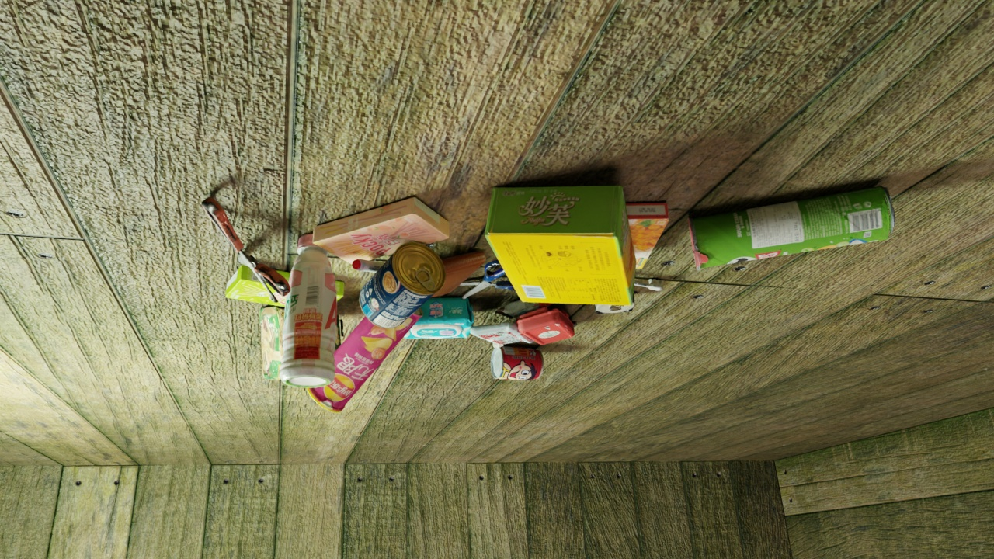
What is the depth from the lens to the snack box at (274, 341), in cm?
117.9
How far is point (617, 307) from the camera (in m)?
1.159
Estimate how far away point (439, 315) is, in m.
1.176
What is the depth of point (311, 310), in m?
0.884
